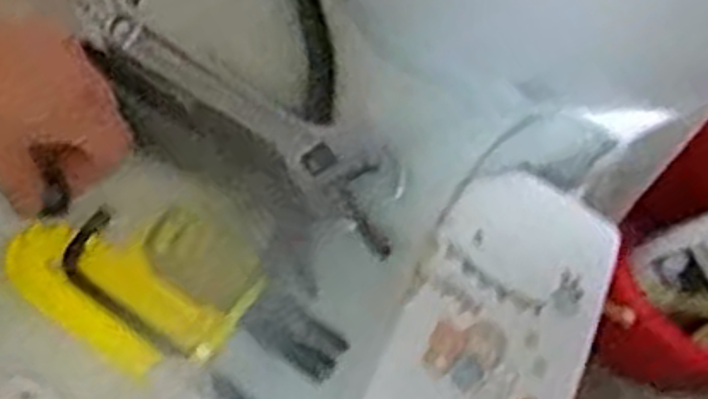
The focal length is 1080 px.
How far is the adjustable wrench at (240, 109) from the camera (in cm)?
56.8
